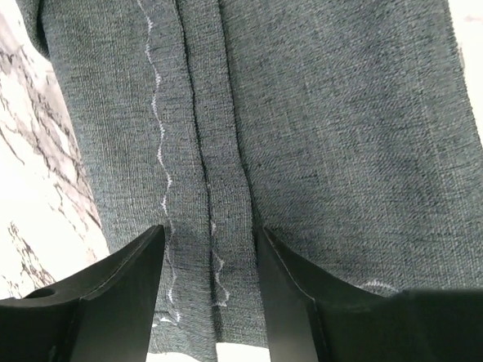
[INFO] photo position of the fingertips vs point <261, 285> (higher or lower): higher
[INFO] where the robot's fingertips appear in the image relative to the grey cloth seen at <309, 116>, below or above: below
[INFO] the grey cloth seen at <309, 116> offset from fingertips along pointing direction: 2 centimetres
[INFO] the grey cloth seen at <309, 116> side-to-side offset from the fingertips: right: 4 centimetres
